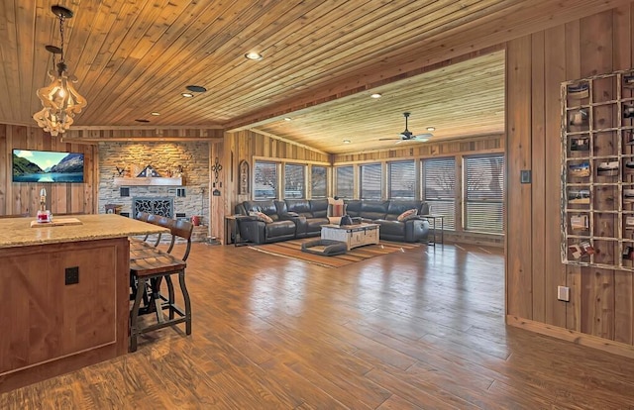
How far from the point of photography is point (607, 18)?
8.27ft

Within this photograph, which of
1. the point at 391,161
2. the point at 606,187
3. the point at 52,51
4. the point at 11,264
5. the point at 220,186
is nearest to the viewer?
the point at 11,264

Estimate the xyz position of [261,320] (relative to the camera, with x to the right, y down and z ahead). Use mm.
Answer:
(-526, 1085, 3115)

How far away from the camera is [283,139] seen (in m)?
9.21

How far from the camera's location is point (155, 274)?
8.57 ft

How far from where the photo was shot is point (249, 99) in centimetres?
549

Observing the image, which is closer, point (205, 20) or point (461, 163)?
point (205, 20)

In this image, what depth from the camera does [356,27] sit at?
3084 millimetres

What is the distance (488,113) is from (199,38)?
5.12 metres

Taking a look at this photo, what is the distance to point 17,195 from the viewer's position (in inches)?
284

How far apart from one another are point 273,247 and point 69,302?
5.00 metres

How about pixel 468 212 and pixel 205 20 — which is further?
pixel 468 212

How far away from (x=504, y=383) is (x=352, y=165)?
28.7 feet

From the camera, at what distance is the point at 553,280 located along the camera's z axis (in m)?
2.81

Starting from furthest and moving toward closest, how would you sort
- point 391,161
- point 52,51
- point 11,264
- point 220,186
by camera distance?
point 391,161 → point 220,186 → point 52,51 → point 11,264

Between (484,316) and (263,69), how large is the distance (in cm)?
372

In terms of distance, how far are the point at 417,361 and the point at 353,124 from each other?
5834 mm

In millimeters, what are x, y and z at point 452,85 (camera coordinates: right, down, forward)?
(1960, -1730, 4805)

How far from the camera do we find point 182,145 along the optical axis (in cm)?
805

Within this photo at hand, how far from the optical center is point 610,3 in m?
2.47

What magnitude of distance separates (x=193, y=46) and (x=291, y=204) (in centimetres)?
584

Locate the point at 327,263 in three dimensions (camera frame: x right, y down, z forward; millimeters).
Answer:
(173, 980, 5512)

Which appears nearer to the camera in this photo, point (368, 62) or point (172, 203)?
point (368, 62)
